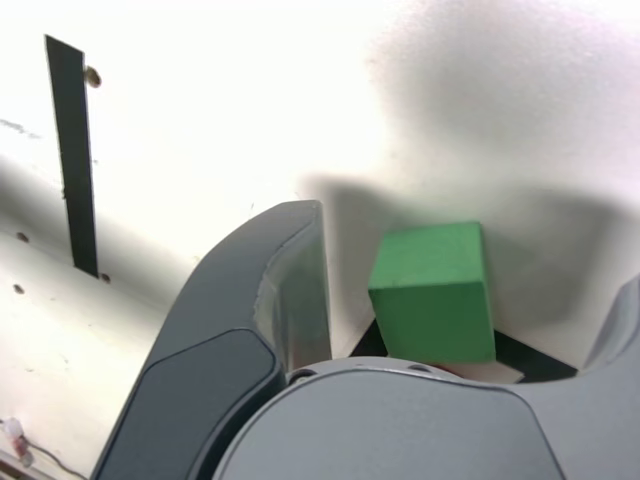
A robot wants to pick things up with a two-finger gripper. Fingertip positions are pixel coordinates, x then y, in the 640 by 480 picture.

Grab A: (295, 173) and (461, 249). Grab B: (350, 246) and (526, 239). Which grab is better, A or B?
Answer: B

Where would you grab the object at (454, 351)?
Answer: [[365, 280], [519, 272]]

